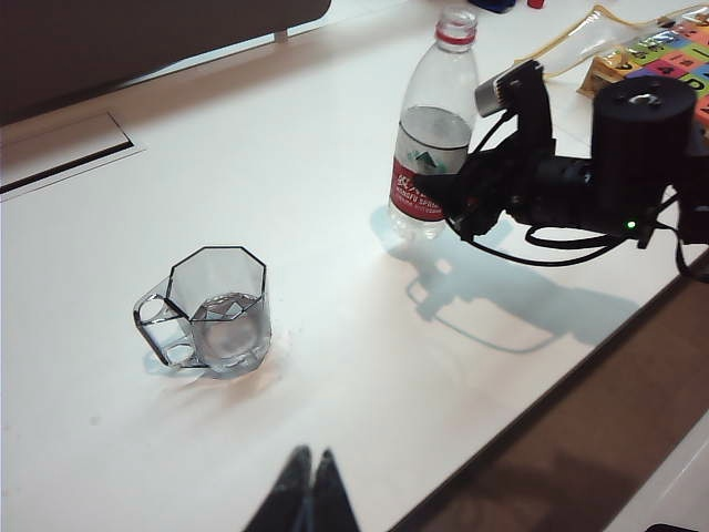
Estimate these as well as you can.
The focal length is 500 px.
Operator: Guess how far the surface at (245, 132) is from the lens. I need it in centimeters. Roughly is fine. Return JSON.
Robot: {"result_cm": 70}
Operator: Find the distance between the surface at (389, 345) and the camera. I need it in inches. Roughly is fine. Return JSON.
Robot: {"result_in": 20}
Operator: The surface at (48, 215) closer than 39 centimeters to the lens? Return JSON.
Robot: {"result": false}
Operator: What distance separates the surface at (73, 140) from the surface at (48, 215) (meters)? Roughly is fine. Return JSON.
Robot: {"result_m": 0.14}
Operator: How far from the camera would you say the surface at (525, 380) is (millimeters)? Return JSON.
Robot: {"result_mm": 478}
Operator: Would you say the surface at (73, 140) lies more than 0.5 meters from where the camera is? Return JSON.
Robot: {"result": true}
